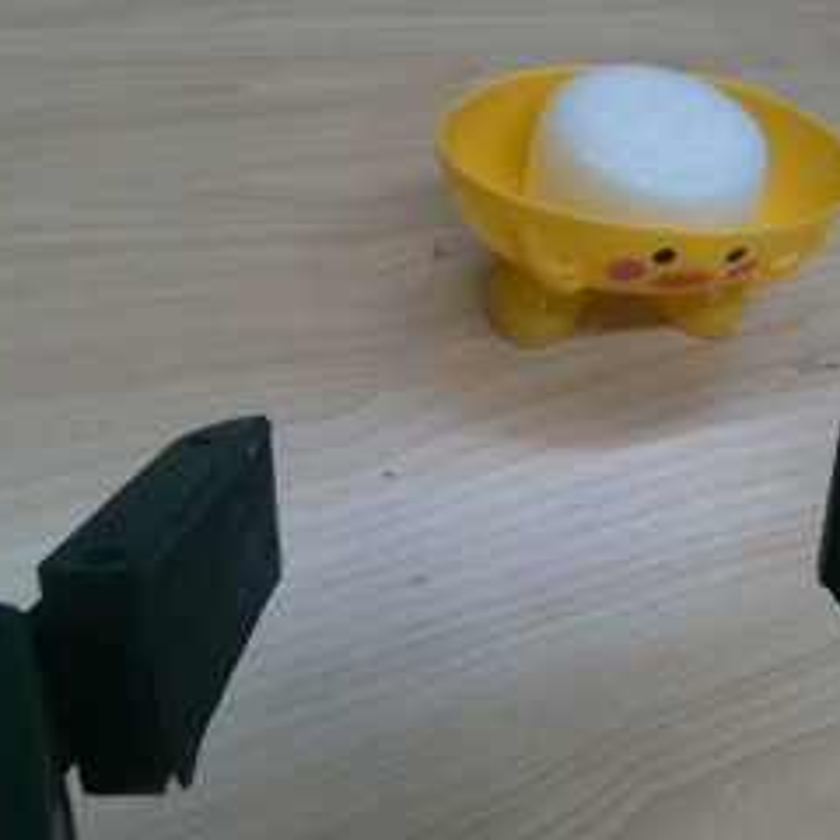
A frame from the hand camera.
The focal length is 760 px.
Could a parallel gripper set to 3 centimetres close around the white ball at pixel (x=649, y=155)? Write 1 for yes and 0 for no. 0
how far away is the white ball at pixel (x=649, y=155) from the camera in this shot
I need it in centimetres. approximately 19.8 centimetres
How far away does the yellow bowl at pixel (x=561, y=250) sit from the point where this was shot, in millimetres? approximately 198 millimetres
